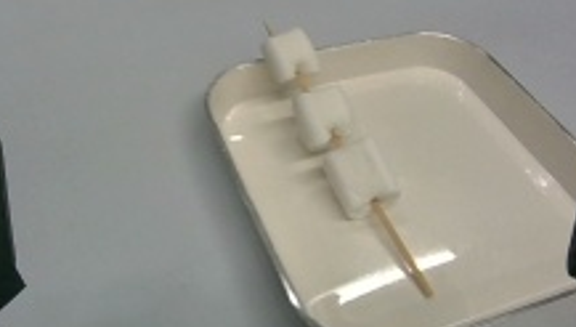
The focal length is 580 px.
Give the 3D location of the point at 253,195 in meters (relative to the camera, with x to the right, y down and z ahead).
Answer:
(-0.015, 0.013, 0.245)

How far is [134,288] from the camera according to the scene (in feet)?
0.695

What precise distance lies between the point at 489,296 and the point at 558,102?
0.443ft

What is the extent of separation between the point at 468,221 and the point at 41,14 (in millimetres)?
250

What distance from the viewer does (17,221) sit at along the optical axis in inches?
8.82

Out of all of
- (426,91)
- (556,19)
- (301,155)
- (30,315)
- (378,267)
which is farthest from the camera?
(556,19)

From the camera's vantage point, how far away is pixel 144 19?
322 millimetres

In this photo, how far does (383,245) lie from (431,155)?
0.059m

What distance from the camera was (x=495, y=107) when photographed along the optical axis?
0.970 feet

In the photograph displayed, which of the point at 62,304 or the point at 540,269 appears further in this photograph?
the point at 540,269

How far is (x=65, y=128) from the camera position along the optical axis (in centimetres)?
26.0

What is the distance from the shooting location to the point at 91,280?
0.695 feet

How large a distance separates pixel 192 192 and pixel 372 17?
170 millimetres

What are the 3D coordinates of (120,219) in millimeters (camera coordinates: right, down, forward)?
(-68, 23, 231)

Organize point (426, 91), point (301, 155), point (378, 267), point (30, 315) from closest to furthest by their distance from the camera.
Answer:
point (30, 315), point (378, 267), point (301, 155), point (426, 91)

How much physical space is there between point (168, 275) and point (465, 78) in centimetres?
18.7

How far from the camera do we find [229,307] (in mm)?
212

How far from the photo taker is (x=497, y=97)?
0.295m

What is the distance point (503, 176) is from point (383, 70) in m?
0.081

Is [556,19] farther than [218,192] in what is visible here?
Yes

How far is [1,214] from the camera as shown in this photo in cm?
8.5

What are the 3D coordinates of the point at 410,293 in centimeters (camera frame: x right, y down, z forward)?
(4.5, 4.9, 22.4)

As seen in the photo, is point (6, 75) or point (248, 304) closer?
point (248, 304)
